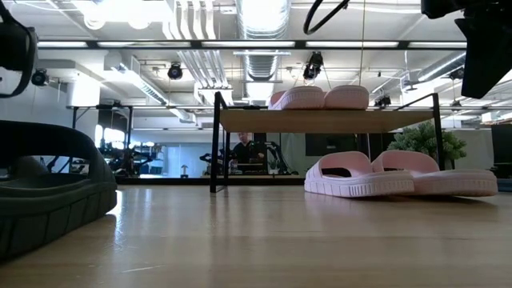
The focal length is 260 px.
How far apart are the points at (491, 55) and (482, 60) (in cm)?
0.8
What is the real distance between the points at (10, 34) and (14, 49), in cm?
1.3
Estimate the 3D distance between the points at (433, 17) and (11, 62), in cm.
45.8
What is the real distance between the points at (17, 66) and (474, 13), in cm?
42.3
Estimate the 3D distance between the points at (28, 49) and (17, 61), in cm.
1.9
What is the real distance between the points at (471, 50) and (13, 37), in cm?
42.6
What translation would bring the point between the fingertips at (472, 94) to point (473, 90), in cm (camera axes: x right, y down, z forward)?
-1.6, 0.0, -2.0
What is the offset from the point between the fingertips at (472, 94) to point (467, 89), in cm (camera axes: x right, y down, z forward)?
-1.9, -0.3, -1.7
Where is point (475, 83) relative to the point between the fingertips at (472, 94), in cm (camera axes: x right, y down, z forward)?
-1.6, -0.7, -2.3
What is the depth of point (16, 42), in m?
0.228
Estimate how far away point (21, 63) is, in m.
0.238
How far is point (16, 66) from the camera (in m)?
0.235
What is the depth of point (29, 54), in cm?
24.9
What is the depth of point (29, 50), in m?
0.248
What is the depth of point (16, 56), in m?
0.232
